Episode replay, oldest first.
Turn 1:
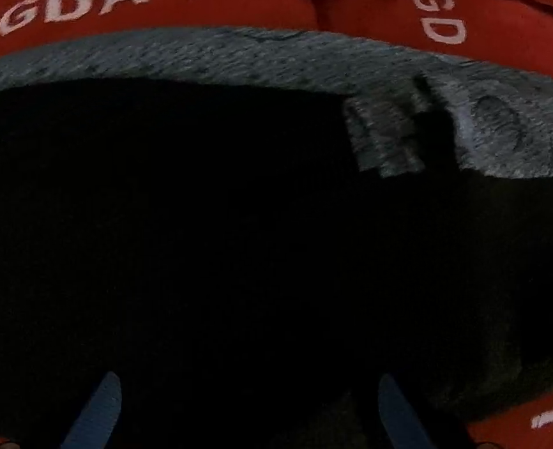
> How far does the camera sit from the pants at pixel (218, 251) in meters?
Close to 0.165 meters.
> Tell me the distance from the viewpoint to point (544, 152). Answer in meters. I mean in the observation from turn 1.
It's about 0.167 meters away.
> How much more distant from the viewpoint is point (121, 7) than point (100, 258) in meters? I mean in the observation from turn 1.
Depth difference is 0.052 meters.
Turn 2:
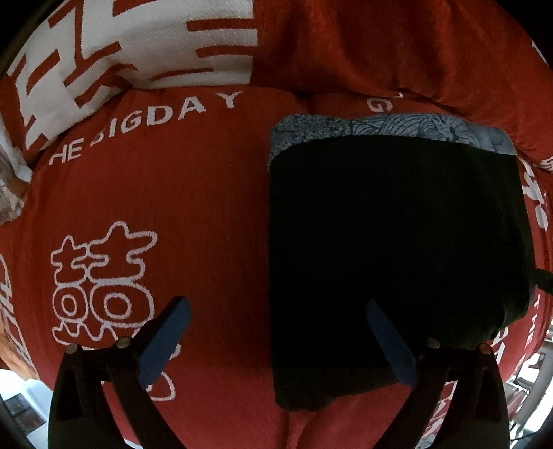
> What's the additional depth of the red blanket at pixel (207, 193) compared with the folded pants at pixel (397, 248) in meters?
0.063 meters.
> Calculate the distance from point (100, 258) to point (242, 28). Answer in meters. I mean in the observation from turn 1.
It comes to 0.126 meters.
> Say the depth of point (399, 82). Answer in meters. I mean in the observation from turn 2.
I'd say 0.175 meters.
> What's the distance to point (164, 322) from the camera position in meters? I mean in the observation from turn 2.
Depth: 0.080 meters.
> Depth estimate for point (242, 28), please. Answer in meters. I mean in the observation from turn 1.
Somewhere near 0.173 meters.
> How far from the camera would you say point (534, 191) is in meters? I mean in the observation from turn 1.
0.165 meters or so.
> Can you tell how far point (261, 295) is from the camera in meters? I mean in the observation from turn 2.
Point (261, 295) sits about 0.165 meters away.
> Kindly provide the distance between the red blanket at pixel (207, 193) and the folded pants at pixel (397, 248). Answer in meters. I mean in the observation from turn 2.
About 0.150 meters apart.
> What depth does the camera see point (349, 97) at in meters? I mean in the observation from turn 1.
0.190 meters, roughly.
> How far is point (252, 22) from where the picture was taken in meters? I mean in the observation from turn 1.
The camera is 0.223 meters from point (252, 22).
